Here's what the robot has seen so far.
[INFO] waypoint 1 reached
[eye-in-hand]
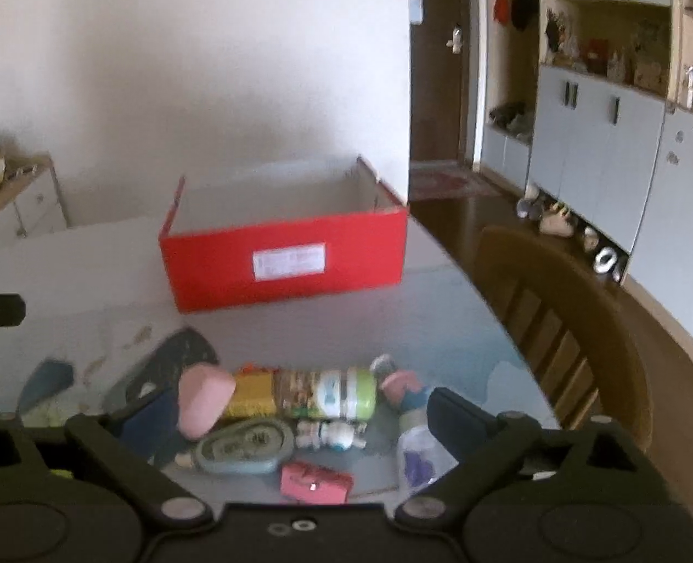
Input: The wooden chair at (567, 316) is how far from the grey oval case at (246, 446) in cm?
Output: 43.4 cm
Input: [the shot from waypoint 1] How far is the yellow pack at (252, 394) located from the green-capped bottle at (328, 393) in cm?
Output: 6.3 cm
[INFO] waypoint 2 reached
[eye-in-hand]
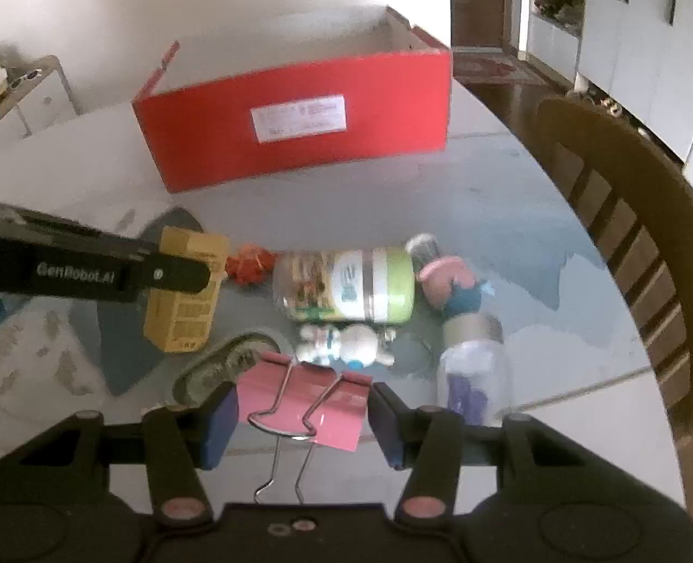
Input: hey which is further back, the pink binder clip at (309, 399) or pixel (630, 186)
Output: pixel (630, 186)
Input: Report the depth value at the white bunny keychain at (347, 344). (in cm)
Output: 23.1 cm
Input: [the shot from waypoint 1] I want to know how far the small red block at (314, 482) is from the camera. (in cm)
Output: 26.6 cm
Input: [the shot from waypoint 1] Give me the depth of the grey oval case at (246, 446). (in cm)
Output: 30.2 cm
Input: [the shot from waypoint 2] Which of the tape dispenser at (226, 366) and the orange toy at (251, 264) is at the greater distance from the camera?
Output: the orange toy
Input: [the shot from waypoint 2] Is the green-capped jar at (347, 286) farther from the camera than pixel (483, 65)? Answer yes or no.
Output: no
